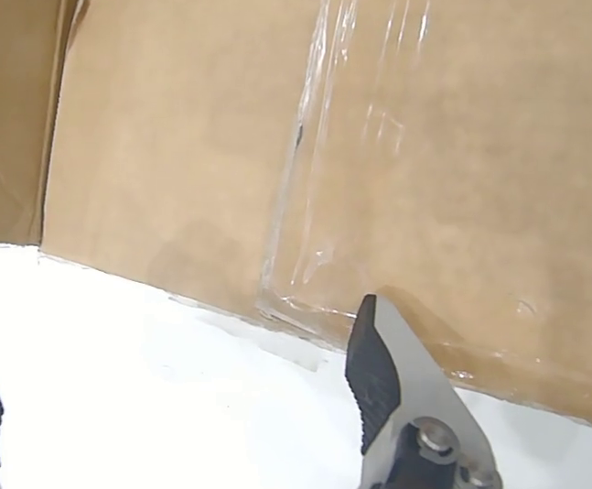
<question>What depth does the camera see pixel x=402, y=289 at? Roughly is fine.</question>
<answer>About 0.13 m.</answer>
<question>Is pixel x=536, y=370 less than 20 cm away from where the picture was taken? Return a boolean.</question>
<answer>true</answer>
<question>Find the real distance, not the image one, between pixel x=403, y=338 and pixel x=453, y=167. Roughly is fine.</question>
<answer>Approximately 0.05 m.</answer>
